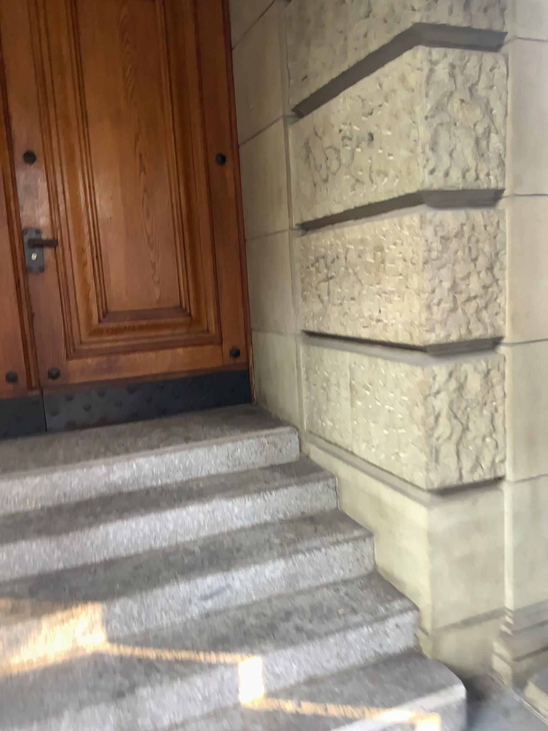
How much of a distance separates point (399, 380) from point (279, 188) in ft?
3.96

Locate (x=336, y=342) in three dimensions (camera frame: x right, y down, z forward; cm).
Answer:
(27, -6, 260)

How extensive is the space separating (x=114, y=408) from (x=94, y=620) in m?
1.35

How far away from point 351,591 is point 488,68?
1949 millimetres

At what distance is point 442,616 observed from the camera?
2260 millimetres

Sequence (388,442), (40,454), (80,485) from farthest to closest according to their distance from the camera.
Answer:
(40,454) > (80,485) > (388,442)

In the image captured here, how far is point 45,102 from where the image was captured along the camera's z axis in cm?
305

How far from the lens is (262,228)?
3178 millimetres

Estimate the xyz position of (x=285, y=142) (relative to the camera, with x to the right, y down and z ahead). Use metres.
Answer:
(0.06, -1.01, 2.84)

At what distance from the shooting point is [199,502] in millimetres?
2631

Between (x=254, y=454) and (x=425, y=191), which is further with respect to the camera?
(x=254, y=454)

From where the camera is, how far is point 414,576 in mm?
2242

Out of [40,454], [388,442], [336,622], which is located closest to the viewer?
[336,622]

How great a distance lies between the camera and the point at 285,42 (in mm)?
2799

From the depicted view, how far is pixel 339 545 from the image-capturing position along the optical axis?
2.46 meters

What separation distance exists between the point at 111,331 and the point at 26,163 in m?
0.94

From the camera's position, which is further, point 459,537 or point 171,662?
point 459,537

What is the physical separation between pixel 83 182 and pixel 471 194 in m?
2.02

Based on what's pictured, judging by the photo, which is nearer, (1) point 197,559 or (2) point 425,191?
(2) point 425,191

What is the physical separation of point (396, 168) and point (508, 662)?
6.00 feet

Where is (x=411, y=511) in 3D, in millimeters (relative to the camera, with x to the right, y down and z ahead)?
(501, 557, 2199)

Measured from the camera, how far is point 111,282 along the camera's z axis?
327cm

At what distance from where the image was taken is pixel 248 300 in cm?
358
